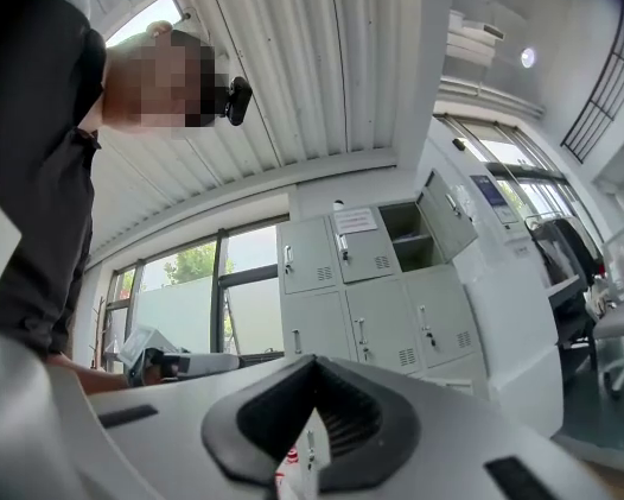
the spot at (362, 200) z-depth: 166 centimetres.
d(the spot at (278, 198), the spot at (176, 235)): 146 centimetres.
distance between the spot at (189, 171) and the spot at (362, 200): 185 centimetres.
